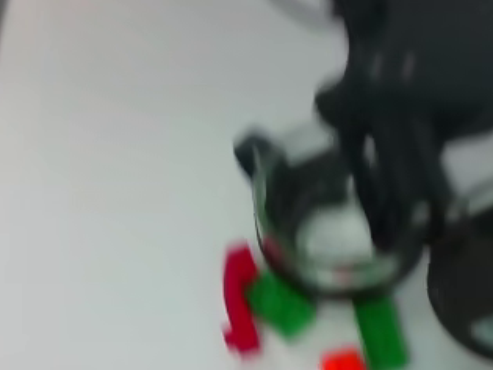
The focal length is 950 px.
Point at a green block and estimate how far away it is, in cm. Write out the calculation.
Pixel: (385, 350)
Edges: (362, 340), (399, 331)
Span in pixels = sqrt((399 - 362)^2 + (340 - 331)^2) = 38 px
True span: about 1.6 cm
Distance = focal length * true span / span in pixels = 950 * 1.6 / 38 = 40.0 cm
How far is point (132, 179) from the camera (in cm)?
45.1
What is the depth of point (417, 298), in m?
0.417
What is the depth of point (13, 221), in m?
0.442
